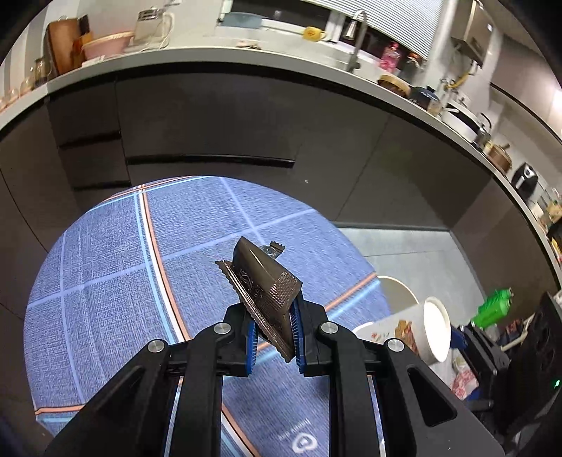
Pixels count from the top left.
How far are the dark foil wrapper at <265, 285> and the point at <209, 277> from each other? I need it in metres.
0.186 metres
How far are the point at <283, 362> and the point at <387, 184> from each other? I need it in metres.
1.051 metres
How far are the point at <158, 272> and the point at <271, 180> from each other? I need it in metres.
0.709 metres
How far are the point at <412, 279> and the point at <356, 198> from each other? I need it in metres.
0.619 metres
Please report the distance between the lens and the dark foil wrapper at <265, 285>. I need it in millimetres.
95 millimetres
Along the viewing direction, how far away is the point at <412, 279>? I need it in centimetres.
110.3 centimetres
